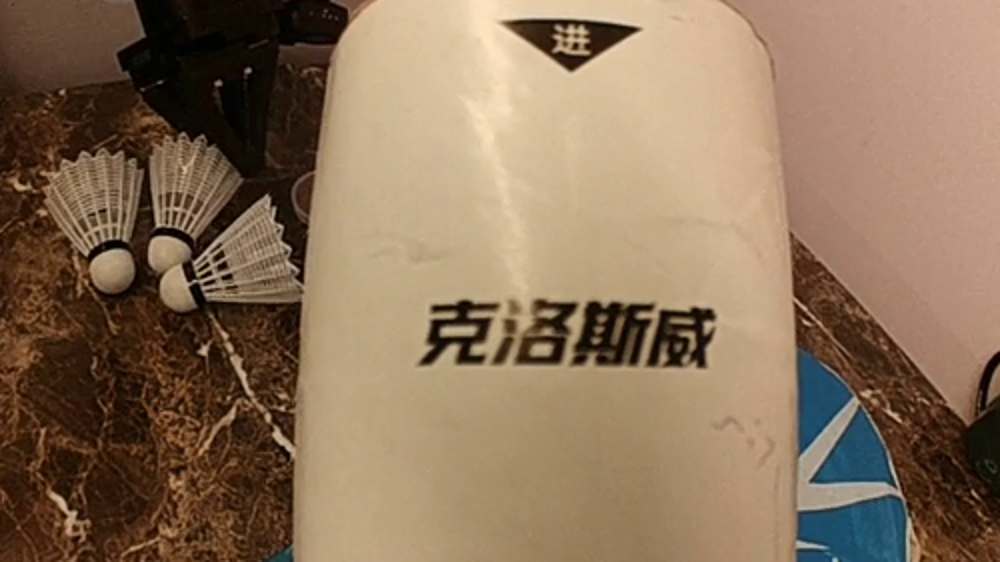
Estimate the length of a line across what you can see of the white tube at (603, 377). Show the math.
Real size ≈ 5.4 cm
Edges: (301, 377), (795, 377)
Apparent size = 795 - 301 = 494 px
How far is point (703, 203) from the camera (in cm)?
6.5
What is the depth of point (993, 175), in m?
0.490
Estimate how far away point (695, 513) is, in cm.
6.2
